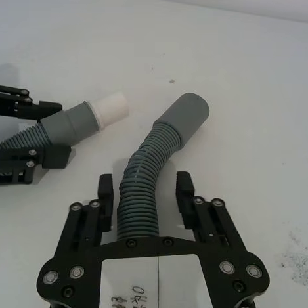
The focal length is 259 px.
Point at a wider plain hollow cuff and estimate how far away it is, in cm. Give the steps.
Position in the image: (186, 113)
Edge pixels: (172, 105), (197, 130)
Size in the image = √((197 - 172)² + (130 - 105)²) = 35 px
Physical size ≈ 2.4 cm
Distance = focal length · physical size / size in the image = 259 · 2.4 / 35 = 17.8 cm
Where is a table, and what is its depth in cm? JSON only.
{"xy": [295, 263], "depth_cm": 14.4}
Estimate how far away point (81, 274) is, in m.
0.102
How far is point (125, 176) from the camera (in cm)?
16.2
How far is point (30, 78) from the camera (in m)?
0.238
